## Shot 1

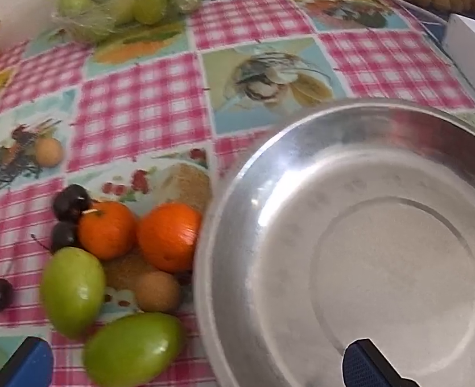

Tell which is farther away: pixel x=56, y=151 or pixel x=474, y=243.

pixel x=56, y=151

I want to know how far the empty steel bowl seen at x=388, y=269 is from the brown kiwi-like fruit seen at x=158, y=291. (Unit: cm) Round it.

14

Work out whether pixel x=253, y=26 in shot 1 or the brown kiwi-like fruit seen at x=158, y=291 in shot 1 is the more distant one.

pixel x=253, y=26 in shot 1

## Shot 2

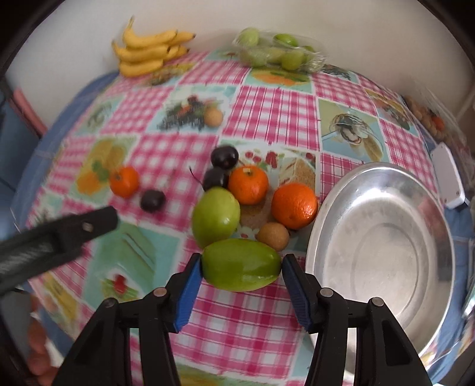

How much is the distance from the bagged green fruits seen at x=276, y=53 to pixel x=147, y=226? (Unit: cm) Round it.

36

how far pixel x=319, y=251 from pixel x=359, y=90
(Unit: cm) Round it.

37

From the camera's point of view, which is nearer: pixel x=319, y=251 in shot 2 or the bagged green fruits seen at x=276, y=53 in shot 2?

pixel x=319, y=251 in shot 2

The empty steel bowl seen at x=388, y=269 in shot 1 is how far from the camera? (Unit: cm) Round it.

19

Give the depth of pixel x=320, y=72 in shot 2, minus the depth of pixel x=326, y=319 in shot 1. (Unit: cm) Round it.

10

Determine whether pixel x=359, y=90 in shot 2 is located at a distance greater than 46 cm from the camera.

no

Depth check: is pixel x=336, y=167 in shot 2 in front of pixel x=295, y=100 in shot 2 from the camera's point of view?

yes

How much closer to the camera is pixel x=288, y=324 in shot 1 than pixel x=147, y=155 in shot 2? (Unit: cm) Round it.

3

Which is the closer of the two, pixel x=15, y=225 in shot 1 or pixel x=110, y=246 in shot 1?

pixel x=110, y=246 in shot 1

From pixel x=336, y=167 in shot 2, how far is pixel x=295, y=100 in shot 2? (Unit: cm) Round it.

13

